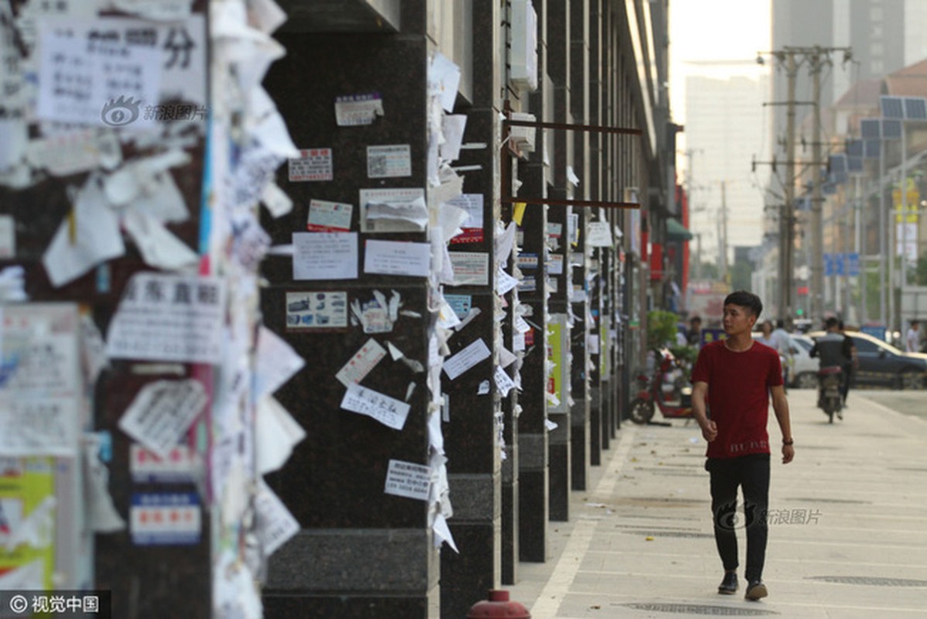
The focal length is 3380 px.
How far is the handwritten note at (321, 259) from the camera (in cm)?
1487.8
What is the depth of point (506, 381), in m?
20.07
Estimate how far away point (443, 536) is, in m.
15.21
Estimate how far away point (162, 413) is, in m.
8.03
